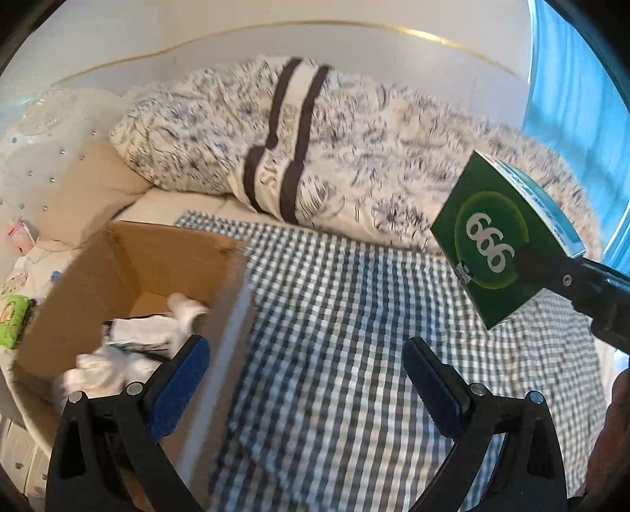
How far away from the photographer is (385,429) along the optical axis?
0.767 feet

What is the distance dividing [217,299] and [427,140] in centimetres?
66.5

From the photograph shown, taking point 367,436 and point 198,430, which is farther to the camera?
point 367,436

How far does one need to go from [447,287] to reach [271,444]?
381 mm

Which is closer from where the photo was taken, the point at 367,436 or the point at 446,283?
the point at 367,436

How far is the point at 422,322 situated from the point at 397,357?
0.077m

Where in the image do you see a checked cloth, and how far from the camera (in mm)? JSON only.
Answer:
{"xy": [354, 355], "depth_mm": 310}

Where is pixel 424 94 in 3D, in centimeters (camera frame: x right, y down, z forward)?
(37.9, -56.1, 55.8)

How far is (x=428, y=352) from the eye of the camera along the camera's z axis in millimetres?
93

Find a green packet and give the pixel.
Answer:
[14,319]

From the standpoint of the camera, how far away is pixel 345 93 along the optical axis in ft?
1.873

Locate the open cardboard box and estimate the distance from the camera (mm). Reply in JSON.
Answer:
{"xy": [130, 276], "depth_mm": 315}

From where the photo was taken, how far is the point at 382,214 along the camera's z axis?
1.413ft

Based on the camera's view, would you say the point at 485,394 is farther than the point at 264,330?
No

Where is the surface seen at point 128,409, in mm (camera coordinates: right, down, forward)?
(-57, 45, 52)

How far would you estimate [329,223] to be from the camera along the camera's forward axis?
456 mm

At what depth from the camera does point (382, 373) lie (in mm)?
289

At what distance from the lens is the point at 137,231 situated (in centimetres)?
25.5

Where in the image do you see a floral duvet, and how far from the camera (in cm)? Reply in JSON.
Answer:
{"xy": [315, 158], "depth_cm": 56.3}

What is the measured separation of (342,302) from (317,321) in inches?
2.04

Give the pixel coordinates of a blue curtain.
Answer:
(571, 79)

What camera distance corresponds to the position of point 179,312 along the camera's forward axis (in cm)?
27.3
